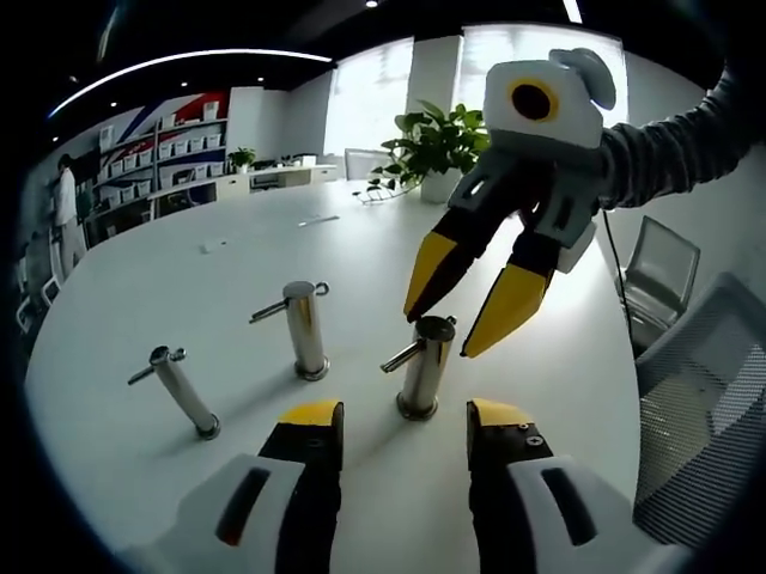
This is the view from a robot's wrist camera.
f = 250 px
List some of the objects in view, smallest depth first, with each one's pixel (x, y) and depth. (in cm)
- metal cylinder with pin: [425, 358]; 11.7 cm
- metal cylinder with pin: [298, 303]; 13.0 cm
- green potted plant: [436, 147]; 67.7 cm
- gray mesh chair: [359, 163]; 157.6 cm
- green potted plant: [242, 158]; 235.8 cm
- white storage bin: [212, 141]; 313.9 cm

